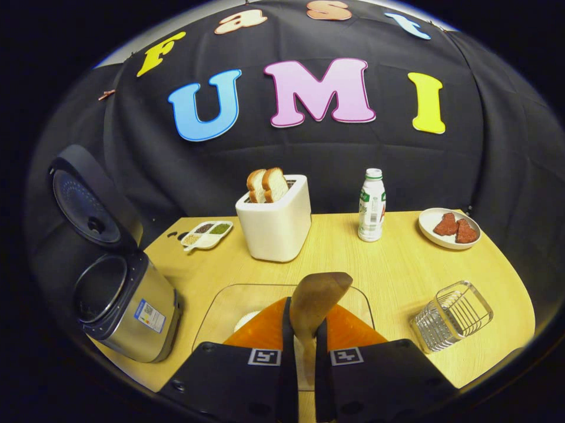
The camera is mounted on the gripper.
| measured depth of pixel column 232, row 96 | 54.9 cm |
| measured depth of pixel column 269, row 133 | 61.4 cm |
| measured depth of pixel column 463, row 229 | 35.0 cm |
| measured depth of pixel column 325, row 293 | 8.5 cm |
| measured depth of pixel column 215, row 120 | 59.7 cm |
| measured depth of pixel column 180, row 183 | 70.5 cm |
